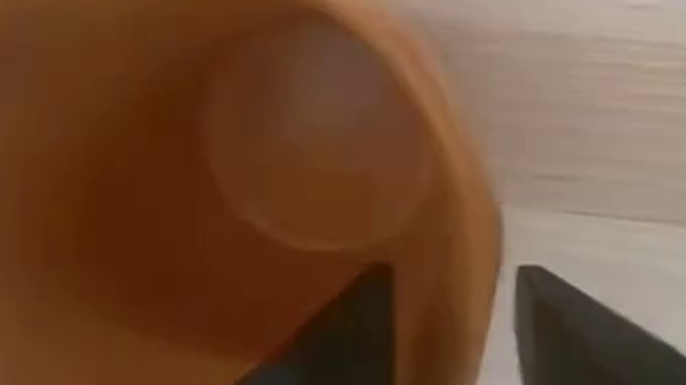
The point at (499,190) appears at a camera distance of 6.8 inches.
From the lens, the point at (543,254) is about 6.9 inches away.
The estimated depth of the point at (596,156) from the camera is 6.5 inches.
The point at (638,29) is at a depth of 6.1 inches.
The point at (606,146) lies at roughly 6.5 inches from the camera.
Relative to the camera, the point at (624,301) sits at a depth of 6.9 inches.
